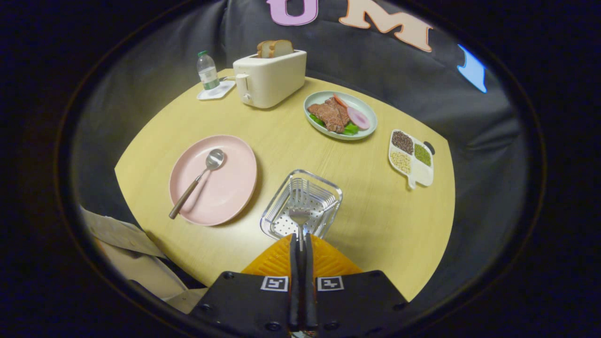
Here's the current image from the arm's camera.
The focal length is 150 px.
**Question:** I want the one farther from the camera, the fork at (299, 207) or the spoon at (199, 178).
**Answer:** the spoon

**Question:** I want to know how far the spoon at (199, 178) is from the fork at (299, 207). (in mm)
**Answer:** 230 millimetres

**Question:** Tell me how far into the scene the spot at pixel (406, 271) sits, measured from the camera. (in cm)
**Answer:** 22.2 centimetres

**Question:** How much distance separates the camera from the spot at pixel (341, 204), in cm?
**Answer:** 28.8 centimetres

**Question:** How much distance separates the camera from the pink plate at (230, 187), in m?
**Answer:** 0.278 metres

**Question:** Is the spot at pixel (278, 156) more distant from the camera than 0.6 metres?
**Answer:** no

